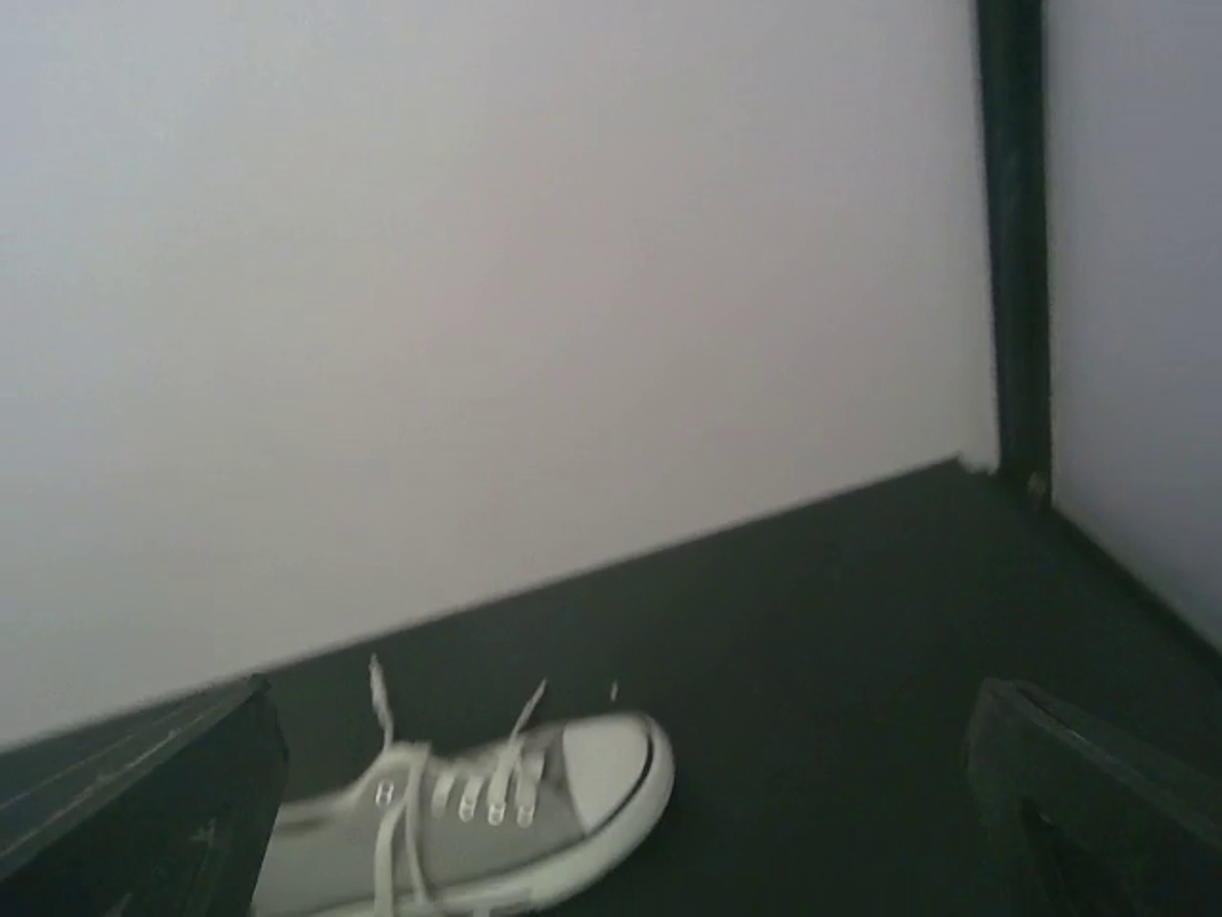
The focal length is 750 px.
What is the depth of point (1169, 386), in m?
0.439
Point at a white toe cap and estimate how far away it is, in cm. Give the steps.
Position in the image: (608, 746)
Endpoints: (606, 717), (606, 818)
Size in pixels = 818 - 717 = 101 px
Real size ≈ 5.9 cm
Depth = focal length × real size / size in pixels = 750 × 5.9 / 101 = 43.8 cm
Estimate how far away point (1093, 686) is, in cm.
40.1
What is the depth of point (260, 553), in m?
0.619
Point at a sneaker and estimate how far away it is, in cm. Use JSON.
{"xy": [503, 830], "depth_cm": 39.1}
